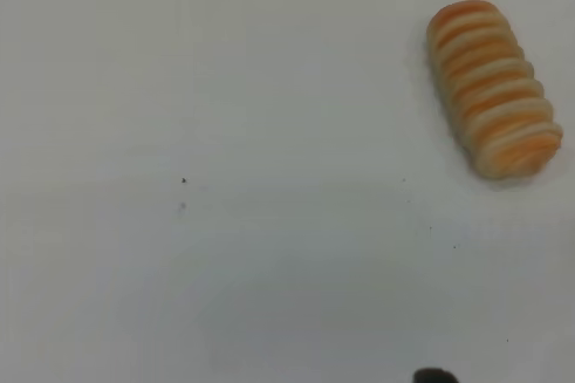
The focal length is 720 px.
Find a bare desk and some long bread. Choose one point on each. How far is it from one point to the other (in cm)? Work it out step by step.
Bare desk: pixel (182, 320), depth ≈ 46.0 cm
Long bread: pixel (495, 90), depth ≈ 49.1 cm
Gap across the image ≈ 25.9 cm
Depth gap = 49.1 - 46.0 = 3.1 cm
Distance = sqrt(gap across the image^2 + depth gap^2) = sqrt(25.9^2 + 3.1^2) = 26.1 cm
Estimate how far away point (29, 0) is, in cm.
58.5
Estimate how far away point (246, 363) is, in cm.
44.7
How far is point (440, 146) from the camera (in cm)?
51.9
